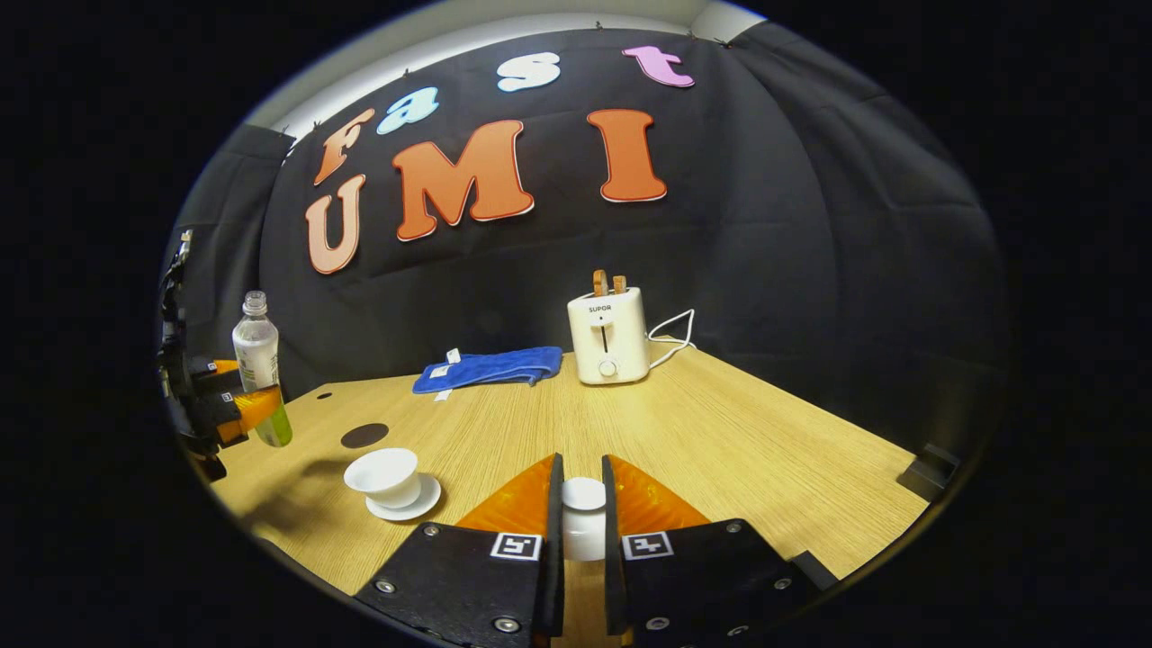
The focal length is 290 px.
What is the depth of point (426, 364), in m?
0.811
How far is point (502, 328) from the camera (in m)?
0.786
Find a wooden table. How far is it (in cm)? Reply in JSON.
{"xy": [719, 432], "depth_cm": 30.2}
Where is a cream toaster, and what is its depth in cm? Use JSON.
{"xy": [608, 337], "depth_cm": 50.1}
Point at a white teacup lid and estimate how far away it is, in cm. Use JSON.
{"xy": [583, 516], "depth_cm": 9.2}
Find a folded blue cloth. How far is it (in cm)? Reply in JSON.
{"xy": [490, 367], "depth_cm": 67.8}
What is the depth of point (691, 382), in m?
0.475
